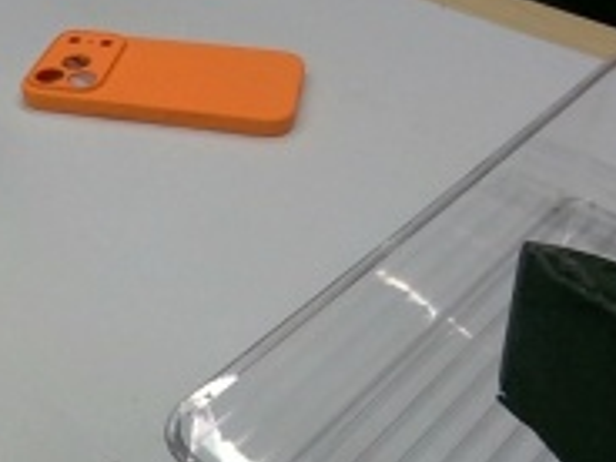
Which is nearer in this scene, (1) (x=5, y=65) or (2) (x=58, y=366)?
(2) (x=58, y=366)

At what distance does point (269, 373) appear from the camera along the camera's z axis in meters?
0.188

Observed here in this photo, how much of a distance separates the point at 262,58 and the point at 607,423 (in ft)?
1.168

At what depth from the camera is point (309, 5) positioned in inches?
19.74

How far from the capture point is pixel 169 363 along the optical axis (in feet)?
0.867

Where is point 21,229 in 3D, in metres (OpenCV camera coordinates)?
(-0.128, -0.001, 0.308)

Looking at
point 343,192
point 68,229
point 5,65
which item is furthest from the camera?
point 5,65

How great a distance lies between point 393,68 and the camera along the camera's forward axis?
44.4 centimetres

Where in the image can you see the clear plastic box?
(483,386)

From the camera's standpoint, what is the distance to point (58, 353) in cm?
26.1

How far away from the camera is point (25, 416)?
238 millimetres

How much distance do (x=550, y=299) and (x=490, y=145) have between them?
1.005 feet

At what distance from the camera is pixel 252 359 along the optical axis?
7.03 inches

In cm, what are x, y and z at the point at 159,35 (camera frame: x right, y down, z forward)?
(-9.5, -12.5, 45.3)

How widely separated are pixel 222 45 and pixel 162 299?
19.5 cm

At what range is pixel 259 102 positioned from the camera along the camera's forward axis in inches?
15.09

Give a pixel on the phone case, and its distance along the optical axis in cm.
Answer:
(165, 82), 39.1 cm

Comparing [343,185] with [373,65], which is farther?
[373,65]
